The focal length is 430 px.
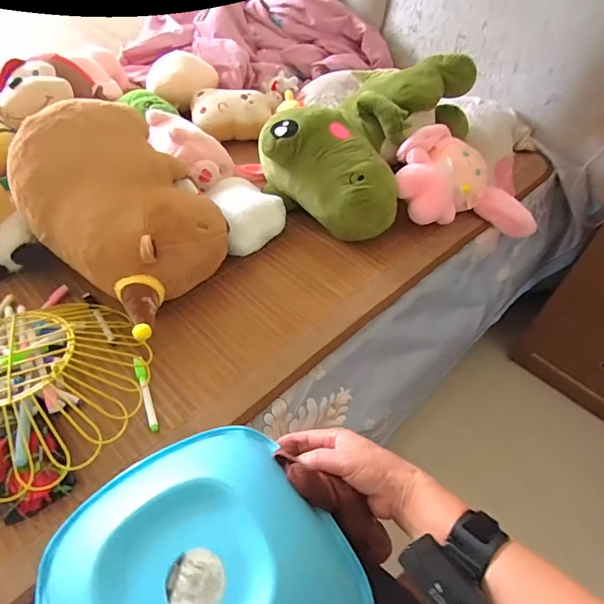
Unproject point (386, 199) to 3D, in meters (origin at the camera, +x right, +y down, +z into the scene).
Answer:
(0.138, -0.168, 0.712)

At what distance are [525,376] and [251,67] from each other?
1120 mm

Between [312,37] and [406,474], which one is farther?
[312,37]

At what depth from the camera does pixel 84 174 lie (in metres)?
0.582

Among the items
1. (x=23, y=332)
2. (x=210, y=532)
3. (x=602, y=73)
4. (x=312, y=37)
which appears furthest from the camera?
(x=312, y=37)

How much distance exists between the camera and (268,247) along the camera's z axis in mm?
773

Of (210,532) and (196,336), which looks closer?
(210,532)

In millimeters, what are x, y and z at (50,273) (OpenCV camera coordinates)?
(-405, -45, 698)

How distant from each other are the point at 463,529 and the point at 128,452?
0.374 metres

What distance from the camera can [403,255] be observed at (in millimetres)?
766

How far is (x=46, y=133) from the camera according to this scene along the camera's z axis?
0.600m

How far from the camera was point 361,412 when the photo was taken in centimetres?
68.8

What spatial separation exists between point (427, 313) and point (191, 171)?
0.488 metres

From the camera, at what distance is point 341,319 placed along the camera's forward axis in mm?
666

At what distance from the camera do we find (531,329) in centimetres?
115.0

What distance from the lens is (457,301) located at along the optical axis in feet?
2.626

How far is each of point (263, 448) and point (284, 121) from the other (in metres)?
0.543

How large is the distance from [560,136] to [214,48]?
2.822 feet

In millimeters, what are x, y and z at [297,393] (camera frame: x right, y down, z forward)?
(-6, 126, 603)

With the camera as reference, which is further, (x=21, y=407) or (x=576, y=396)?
(x=576, y=396)

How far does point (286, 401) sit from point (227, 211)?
33.6 centimetres

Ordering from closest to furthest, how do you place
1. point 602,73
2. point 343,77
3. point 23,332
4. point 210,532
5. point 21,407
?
point 210,532, point 21,407, point 23,332, point 602,73, point 343,77

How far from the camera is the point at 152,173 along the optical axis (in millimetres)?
612
